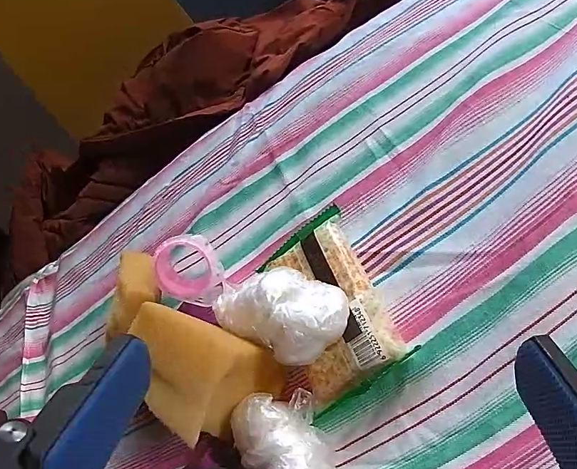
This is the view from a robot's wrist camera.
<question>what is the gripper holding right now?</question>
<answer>nothing that i can see, its jaws are open</answer>
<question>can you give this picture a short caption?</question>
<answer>a small pile of packaged and plastic-wrapped items sits on a colorful cloth, with a crumpled brown fabric behind it.</answer>
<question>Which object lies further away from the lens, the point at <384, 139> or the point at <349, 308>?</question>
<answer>The point at <384, 139></answer>
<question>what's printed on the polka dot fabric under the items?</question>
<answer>the fabric isn't polka dot, it has stripes in colors like pink, green, white and blue.</answer>
